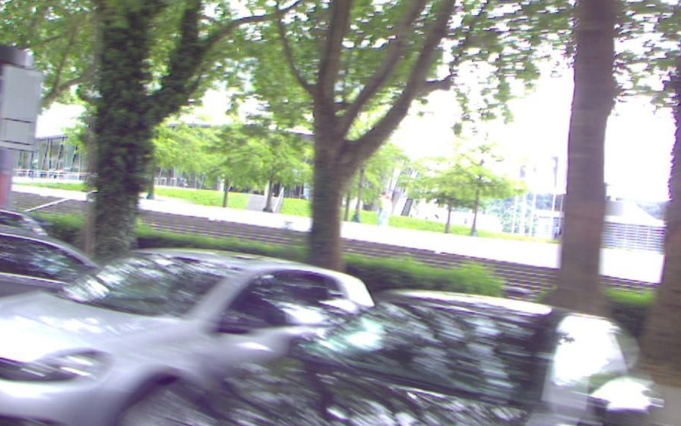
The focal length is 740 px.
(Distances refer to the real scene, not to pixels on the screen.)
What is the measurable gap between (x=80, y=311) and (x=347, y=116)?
38.9 feet

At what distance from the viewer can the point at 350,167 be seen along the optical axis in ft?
54.4

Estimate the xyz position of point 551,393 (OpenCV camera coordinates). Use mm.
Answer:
(1062, 870, 3689)

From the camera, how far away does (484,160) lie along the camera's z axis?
45817 mm

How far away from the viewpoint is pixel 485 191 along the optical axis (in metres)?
46.0

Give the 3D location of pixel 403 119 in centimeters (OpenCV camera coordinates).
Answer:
(145, -205, 1725)

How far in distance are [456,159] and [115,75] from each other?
31.9 metres

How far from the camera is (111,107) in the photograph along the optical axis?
19755 millimetres

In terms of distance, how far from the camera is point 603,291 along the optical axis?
6573mm

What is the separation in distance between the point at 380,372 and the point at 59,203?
3720 centimetres

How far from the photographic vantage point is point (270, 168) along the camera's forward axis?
164 ft

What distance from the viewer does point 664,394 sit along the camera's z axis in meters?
10.7

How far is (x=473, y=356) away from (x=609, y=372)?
3.78 ft

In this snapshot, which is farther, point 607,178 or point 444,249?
point 444,249

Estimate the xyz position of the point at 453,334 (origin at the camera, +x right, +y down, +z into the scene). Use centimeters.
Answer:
(62, 64, 405)

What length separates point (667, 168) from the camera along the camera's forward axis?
13034 mm

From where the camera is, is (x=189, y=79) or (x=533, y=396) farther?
(x=189, y=79)

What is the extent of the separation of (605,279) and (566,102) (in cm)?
156

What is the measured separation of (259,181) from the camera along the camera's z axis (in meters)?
48.9

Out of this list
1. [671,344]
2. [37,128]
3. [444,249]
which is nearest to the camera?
[37,128]

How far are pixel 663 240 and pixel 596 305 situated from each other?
283 inches

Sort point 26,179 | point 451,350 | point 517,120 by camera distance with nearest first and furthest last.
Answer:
point 451,350
point 517,120
point 26,179
